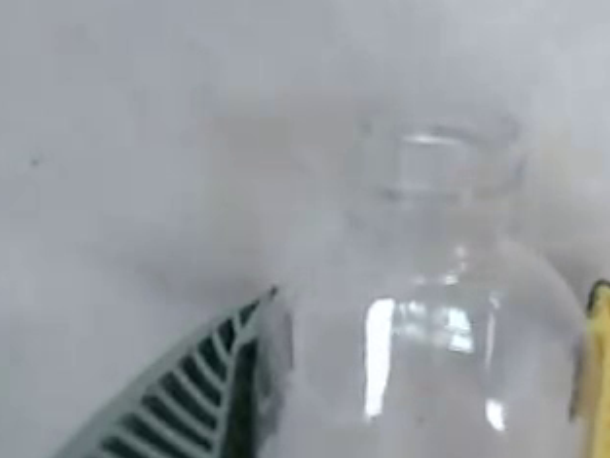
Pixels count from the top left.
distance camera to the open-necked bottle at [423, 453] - 131 mm.
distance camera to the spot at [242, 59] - 116 mm.
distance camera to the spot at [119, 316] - 138 mm.
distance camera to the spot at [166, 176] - 126 mm.
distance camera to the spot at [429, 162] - 123 mm.
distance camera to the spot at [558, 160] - 120 mm.
